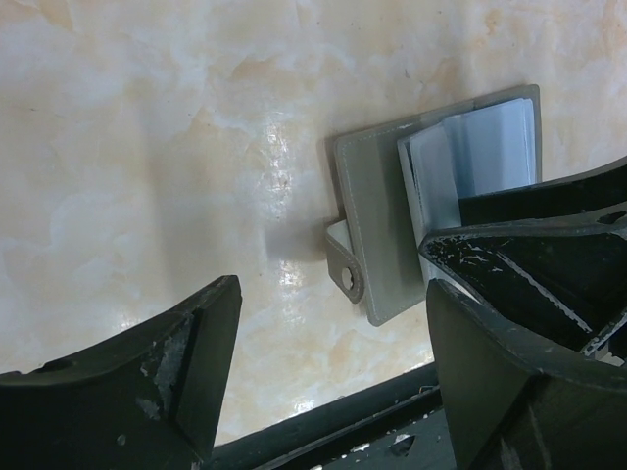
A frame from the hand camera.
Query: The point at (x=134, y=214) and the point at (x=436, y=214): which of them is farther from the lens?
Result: the point at (x=436, y=214)
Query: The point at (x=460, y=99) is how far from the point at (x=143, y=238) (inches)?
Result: 7.5 inches
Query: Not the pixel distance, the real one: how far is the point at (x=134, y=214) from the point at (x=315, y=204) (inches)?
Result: 3.3 inches
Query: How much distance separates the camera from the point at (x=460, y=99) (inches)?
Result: 9.7 inches
